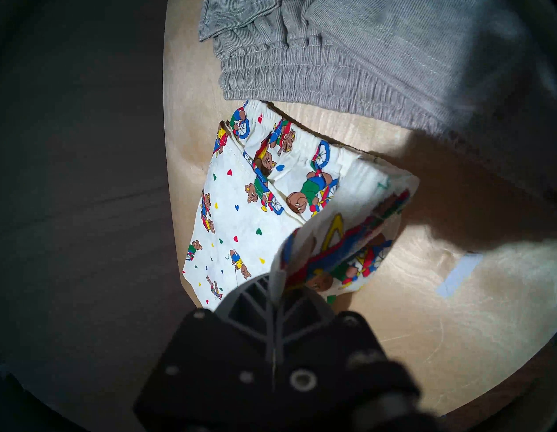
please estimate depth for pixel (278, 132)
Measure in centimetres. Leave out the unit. 19.6
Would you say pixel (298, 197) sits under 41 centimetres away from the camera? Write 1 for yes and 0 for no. 1
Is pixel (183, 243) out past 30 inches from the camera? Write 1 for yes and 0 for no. 0
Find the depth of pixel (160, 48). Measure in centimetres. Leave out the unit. 67.0
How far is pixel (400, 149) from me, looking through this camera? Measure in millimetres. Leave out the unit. 138
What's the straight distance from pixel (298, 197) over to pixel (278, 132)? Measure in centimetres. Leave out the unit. 6.3
